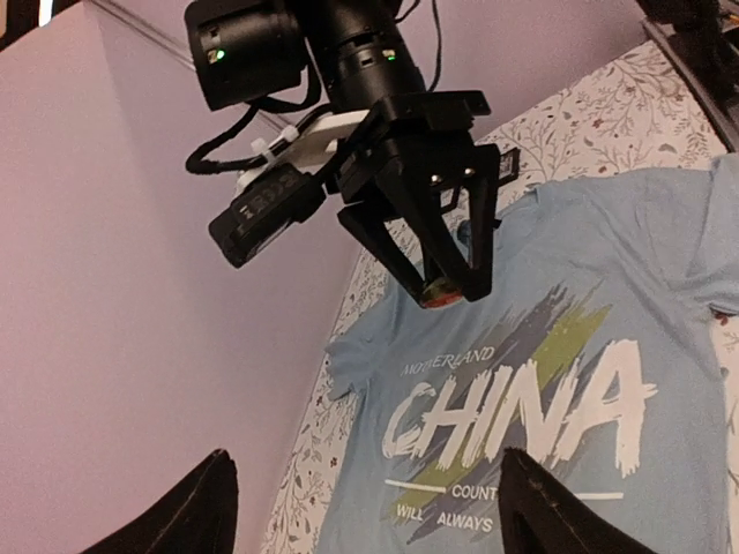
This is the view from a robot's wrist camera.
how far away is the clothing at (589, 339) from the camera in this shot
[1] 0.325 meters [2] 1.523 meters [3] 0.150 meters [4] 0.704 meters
1

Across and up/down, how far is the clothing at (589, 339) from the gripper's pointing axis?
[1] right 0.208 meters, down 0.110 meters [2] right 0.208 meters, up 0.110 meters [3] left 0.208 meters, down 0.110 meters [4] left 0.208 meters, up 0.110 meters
1

